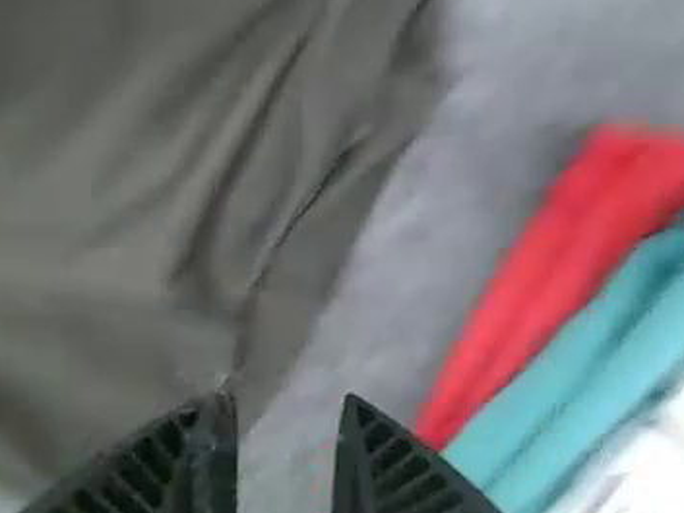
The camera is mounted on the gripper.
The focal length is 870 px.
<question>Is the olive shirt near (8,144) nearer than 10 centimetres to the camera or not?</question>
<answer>no</answer>
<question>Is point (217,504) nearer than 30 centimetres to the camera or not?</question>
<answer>yes</answer>
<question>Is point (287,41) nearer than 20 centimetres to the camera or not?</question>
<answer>no</answer>
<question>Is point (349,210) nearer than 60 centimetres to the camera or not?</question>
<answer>yes</answer>
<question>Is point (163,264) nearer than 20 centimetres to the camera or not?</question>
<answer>no</answer>
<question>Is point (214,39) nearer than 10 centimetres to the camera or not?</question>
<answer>no</answer>
